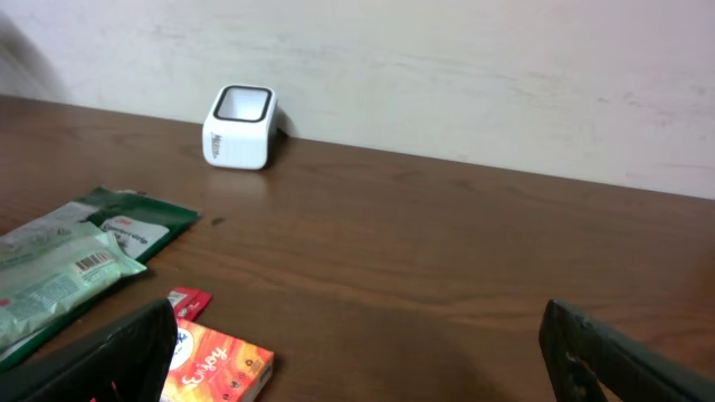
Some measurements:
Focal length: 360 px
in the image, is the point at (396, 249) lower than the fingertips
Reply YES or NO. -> NO.
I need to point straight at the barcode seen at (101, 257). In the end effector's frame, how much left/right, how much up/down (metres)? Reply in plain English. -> The sideways and vertical offset from the gripper's axis to the barcode seen at (101, 257) is 0.208m left and 0.094m down.
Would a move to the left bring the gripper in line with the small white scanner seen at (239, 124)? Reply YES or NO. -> YES
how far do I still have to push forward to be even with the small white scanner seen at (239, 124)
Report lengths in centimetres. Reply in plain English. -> Along the gripper's pointing direction, the small white scanner seen at (239, 124) lies ahead of the fingertips by 40.8cm.
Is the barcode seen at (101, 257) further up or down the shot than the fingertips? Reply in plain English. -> In the shot, the barcode seen at (101, 257) appears further up.
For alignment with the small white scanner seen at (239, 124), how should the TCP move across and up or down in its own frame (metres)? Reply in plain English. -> The alignment correction needed for the small white scanner seen at (239, 124) in gripper coordinates is 0.156m left and 0.038m down.
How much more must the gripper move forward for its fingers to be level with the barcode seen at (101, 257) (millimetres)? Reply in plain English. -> The barcode seen at (101, 257) lies ahead of the gripper tips, along the gripper axis, by 174mm.
